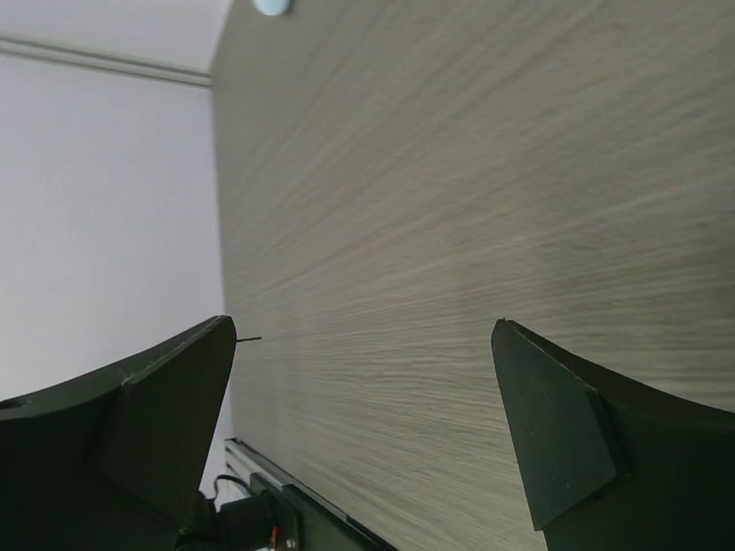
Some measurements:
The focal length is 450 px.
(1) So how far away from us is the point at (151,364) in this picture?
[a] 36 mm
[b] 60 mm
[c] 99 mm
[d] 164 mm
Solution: c
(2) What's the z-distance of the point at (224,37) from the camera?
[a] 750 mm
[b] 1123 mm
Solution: a
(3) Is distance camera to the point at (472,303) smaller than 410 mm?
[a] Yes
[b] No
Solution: a
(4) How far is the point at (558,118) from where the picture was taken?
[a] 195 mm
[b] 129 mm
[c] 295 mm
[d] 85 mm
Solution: a
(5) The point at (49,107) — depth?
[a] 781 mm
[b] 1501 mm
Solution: a
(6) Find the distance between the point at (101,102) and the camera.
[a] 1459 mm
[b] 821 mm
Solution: b
